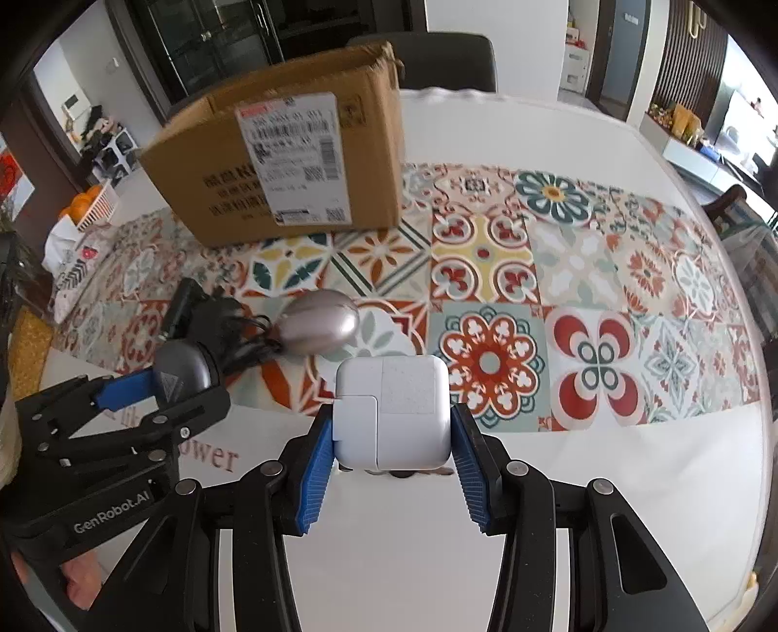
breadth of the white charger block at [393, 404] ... 1.7 inches
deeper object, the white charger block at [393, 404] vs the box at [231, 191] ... The box
